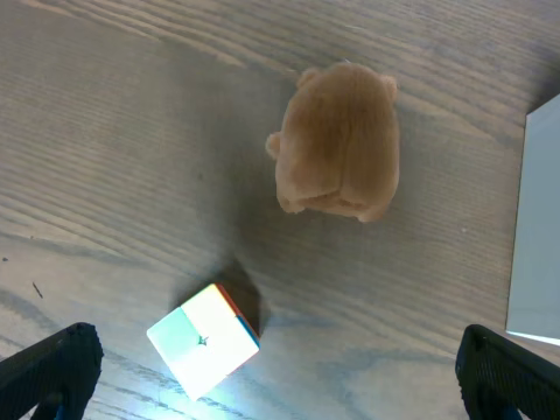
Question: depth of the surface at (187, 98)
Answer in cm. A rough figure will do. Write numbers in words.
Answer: thirty-one centimetres

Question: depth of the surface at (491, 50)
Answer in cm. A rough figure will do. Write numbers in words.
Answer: thirty-four centimetres

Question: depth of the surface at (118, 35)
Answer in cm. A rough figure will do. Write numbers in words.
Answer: thirty-two centimetres

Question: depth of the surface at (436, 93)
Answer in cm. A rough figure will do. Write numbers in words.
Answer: thirty-three centimetres

